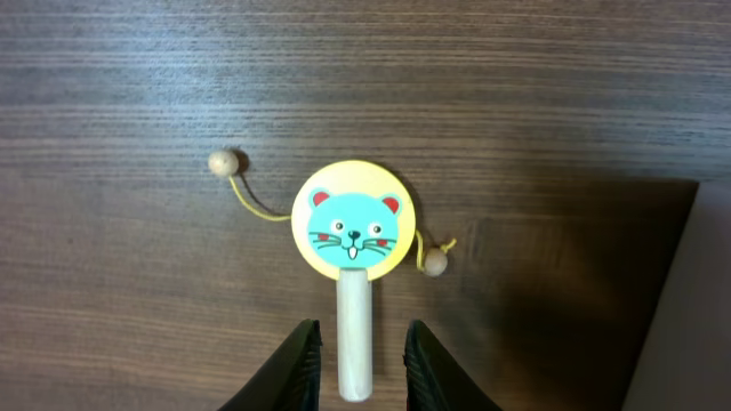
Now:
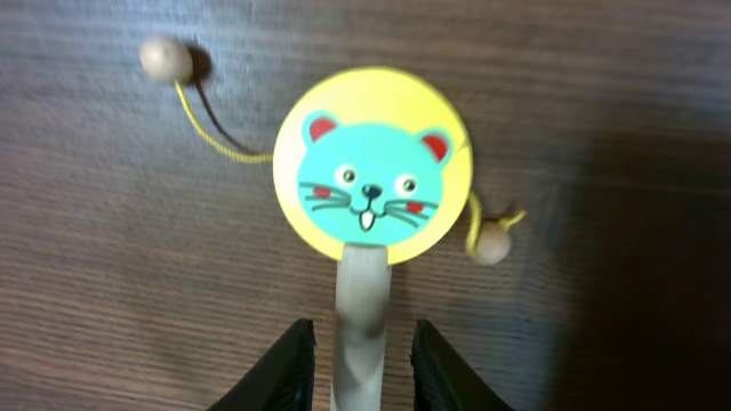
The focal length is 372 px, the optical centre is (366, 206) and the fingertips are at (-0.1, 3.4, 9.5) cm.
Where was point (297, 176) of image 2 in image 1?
[307, 228]
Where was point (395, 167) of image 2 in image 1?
[367, 218]
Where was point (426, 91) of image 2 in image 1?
[382, 171]
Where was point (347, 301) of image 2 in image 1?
[344, 307]
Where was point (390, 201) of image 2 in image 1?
[366, 240]
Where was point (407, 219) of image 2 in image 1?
[377, 250]
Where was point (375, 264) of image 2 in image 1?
[360, 280]
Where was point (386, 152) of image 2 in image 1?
[361, 210]
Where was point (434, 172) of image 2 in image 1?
[392, 220]
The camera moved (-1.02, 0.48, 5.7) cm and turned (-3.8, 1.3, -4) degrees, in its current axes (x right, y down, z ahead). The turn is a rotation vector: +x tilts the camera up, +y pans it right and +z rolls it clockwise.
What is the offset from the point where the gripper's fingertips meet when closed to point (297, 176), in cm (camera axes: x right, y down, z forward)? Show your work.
Match in image 1: (307, 228)
Lens distortion: small
Without the rotation = (307, 228) rotated by (3.8, -1.3, 4) degrees = (298, 199)
Disparity in y = 199 - 176 = 23 px
Pixels from centre = 199 - 206 = -7 px
Depth = (focal length · move down - pixels from centre · move ahead) / disparity = (372 · 0.48 - (-7) · 5.7) / 23 = (178.56 - (-39.9)) / 23 = 218.46 / 23 = 9.5 cm
Right of the camera = (x - centre x) · depth / focal length = (297 - 366) · 9.5 / 372 = -1.8 cm
Down from the camera = (y - centre y) · depth / focal length = (176 - 206) · 9.5 / 372 = -0.8 cm
Offset = (right, down, depth) - fingertips = (-1.8, -0.8, 9.5) - (-0.1, 3.4, 9.5) = (-1.7, -4.2, 0.0) cm
Would the fingertips close on that exact spot? no
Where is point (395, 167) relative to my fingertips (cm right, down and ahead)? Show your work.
Match in image 1: (367, 218)
Lens distortion: small
Without the rotation = (367, 218) rotated by (3.8, -1.3, 4) degrees = (359, 193)
Disparity in x = 359 - 395 = -36 px
Pixels from centre = 359 - 366 = -7 px
Depth = (focal length · move right - pixels from centre · move ahead) / disparity = (372 · (-1.02) - (-7) · 5.7) / (-36) = (-379.44 - (-39.9)) / (-36) = -339.54 / (-36) = 9.4 cm
Right of the camera = (x - centre x) · depth / focal length = (395 - 366) · 9.4 / 372 = 0.7 cm
Down from the camera = (y - centre y) · depth / focal length = (167 - 206) · 9.4 / 372 = -1.0 cm
Offset = (right, down, depth) - fingertips = (0.7, -1.0, 9.4) - (-0.1, 3.4, 9.5) = (0.8, -4.4, -0.1) cm
Would the fingertips close on that exact spot? no
